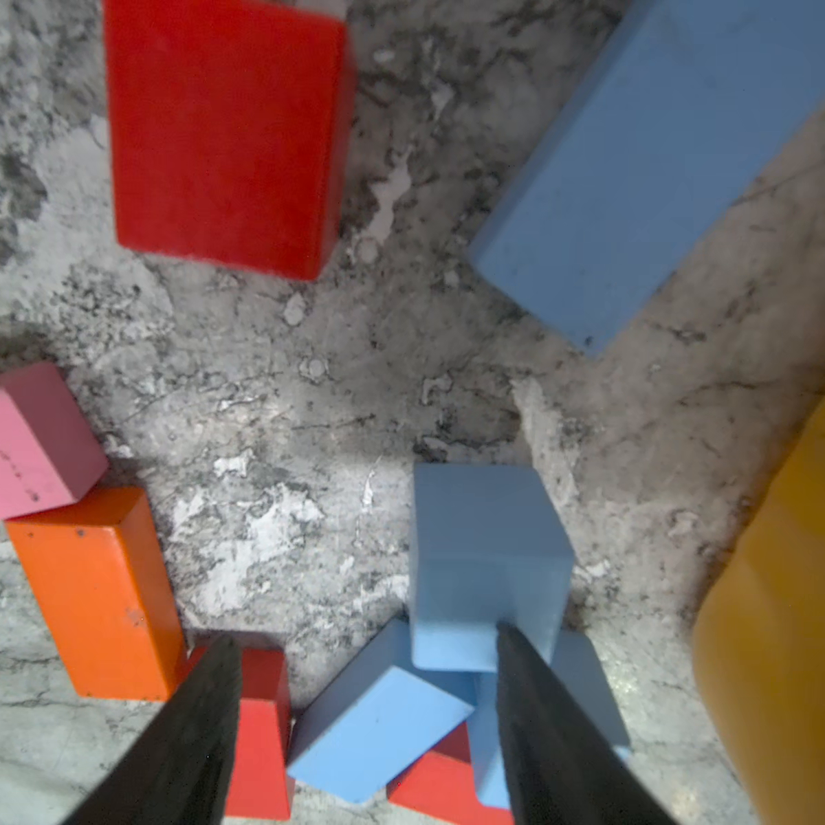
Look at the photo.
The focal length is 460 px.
If the red cube located at column 232, row 78 and the light blue block located at column 493, row 551 swapped places, which one would move leftward in the picture, the light blue block located at column 493, row 551 or the red cube located at column 232, row 78? The light blue block
Suppose this picture is shown in a mirrored, selfie-style preview. Does the red cube located at column 232, row 78 appear on the right or left side of the light blue block located at column 493, row 551? Right
